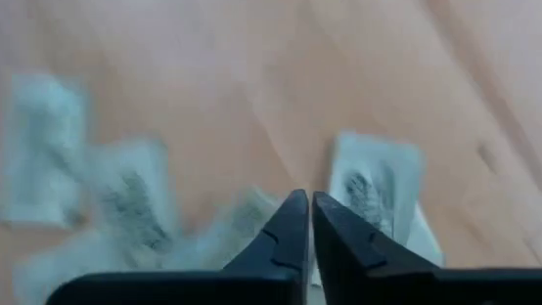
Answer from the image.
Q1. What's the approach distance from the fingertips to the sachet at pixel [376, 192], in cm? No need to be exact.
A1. 2 centimetres

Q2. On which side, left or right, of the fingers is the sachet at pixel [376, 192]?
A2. right

